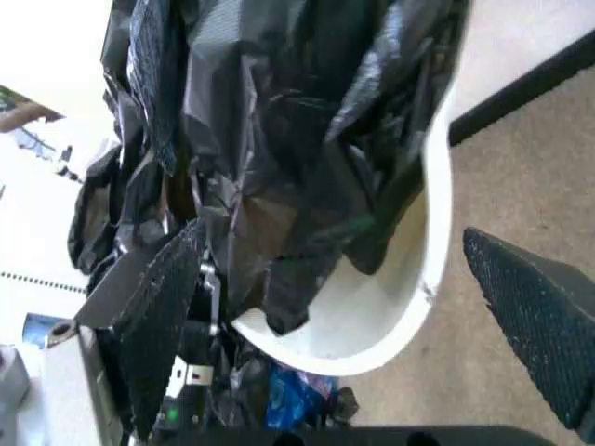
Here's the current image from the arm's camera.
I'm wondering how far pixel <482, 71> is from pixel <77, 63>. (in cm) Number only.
70.3
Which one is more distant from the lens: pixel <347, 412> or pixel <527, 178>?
pixel <347, 412>
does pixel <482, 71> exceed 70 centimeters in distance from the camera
No
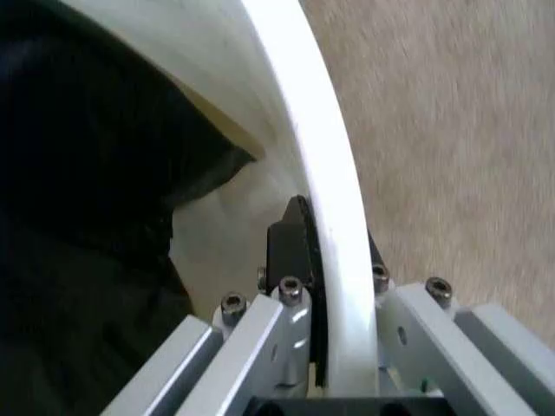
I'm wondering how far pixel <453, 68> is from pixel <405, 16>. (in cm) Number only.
8.6
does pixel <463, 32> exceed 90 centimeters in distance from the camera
No
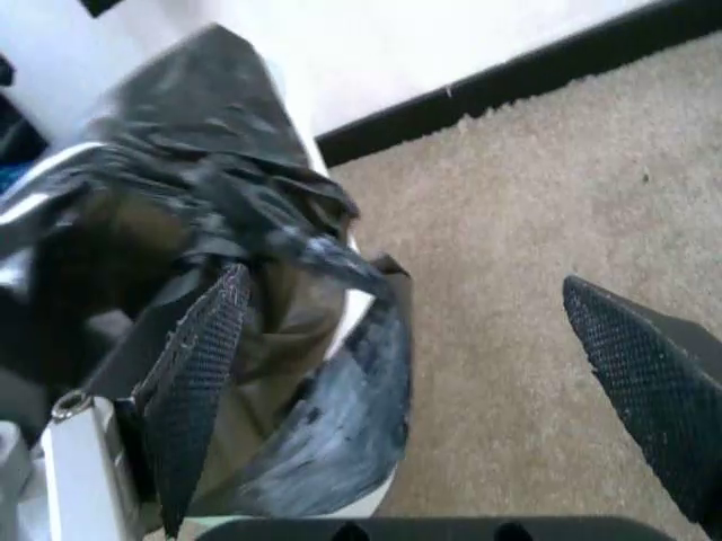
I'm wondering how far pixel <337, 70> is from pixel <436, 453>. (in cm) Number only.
43.4
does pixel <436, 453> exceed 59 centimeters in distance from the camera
No
